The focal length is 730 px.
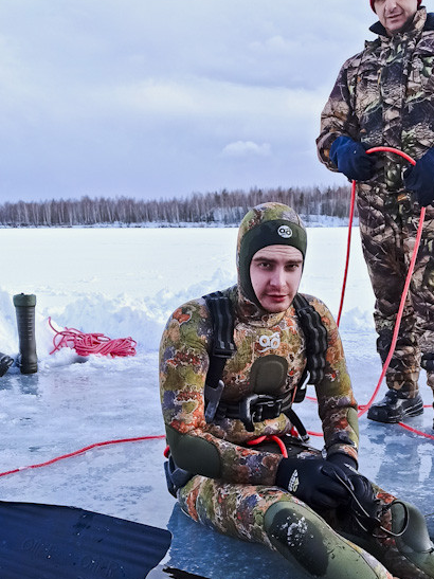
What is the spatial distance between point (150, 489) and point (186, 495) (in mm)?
500

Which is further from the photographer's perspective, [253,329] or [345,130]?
[345,130]

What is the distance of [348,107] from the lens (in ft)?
12.9

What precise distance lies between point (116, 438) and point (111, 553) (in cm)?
152

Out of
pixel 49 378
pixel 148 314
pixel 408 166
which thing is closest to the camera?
pixel 408 166

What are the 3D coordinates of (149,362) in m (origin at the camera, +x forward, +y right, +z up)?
(5.58, -0.52, -0.56)

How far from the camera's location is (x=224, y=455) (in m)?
2.27

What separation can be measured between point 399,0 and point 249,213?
73.2 inches

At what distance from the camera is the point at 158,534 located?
2227 mm

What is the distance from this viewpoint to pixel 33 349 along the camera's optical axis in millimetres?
5214

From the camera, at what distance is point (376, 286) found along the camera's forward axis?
155 inches

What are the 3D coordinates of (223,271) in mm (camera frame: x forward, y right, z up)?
(9782, 94, 237)

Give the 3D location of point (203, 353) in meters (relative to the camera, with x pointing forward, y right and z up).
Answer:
(2.40, -0.04, -0.21)

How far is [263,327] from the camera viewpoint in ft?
8.24

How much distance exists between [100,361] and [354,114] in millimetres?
2692

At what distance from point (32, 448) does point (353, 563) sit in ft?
6.82

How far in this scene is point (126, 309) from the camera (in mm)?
6464

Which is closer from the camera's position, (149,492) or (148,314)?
(149,492)

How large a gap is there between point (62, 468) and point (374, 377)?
8.01 ft

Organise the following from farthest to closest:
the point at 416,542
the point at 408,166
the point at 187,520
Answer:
1. the point at 408,166
2. the point at 187,520
3. the point at 416,542

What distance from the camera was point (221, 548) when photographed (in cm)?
240

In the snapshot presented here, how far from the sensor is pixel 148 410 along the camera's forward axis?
427 centimetres

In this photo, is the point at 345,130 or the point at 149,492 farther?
the point at 345,130
